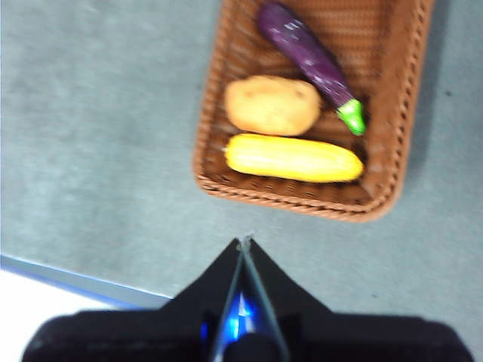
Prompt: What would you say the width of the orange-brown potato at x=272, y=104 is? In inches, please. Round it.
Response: About 2 in, judging by the image.

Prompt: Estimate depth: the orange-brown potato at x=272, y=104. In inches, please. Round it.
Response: It's roughly 13 in from the lens.

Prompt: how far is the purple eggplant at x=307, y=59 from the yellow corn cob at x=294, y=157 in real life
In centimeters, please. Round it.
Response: approx 10 cm

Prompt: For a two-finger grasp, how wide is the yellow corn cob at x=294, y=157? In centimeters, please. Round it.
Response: About 4 cm across.

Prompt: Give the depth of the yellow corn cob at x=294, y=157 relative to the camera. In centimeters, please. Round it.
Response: Approximately 32 cm.

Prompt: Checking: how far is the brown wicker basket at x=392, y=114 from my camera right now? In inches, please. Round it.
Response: That's 12 in.

